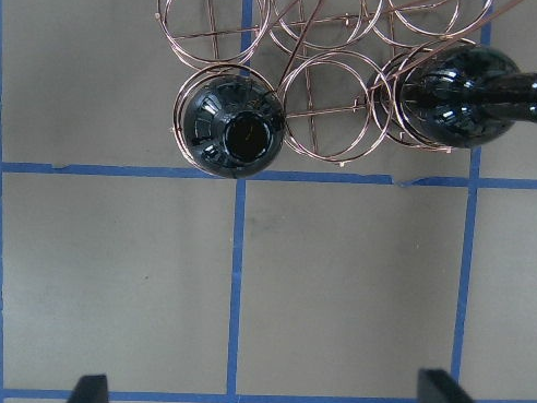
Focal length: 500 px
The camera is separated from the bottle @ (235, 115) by 24.9 centimetres.
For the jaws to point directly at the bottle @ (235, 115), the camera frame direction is up.
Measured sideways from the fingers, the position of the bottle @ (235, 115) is 0.6 centimetres left.
